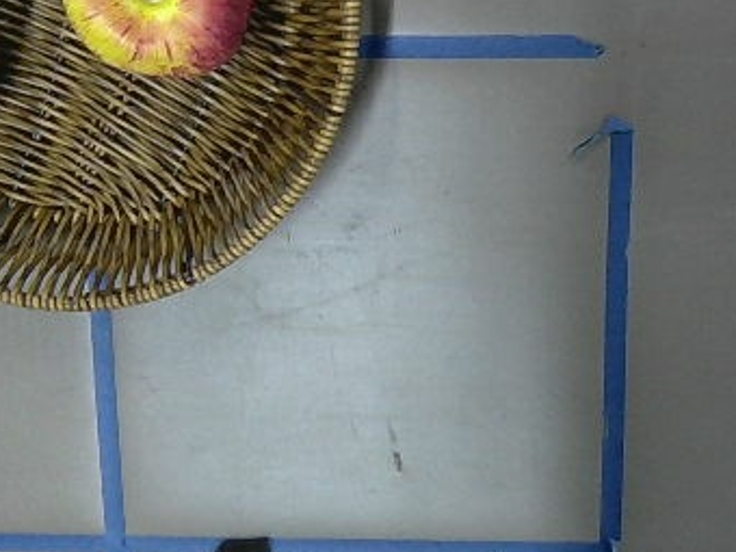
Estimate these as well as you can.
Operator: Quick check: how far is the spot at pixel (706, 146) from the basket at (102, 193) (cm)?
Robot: ~27 centimetres
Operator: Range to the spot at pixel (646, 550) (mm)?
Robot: ~474 millimetres
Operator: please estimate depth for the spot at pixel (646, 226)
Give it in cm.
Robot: ~44 centimetres
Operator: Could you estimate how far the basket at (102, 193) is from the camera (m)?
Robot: ~0.46 metres
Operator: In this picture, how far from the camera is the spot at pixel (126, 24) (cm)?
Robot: ~38 centimetres
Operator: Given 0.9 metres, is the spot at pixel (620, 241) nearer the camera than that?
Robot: yes
